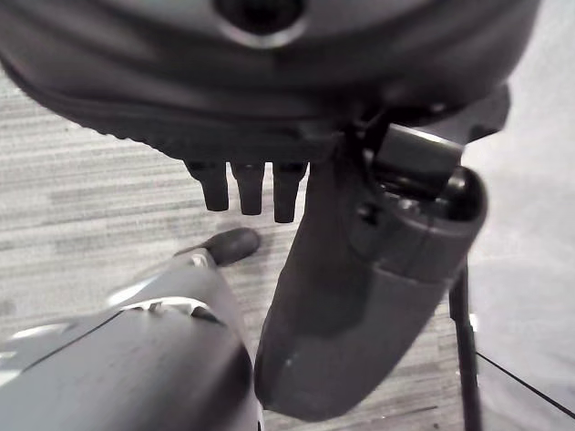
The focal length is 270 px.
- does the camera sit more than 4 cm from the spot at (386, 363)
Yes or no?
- Yes
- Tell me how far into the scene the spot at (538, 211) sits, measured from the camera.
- 48.9 cm
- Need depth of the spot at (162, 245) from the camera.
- 62.6 cm
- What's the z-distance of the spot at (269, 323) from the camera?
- 9.7 cm
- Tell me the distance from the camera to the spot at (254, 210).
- 18.8 cm
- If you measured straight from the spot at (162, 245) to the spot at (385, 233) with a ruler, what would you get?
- 65.5 cm
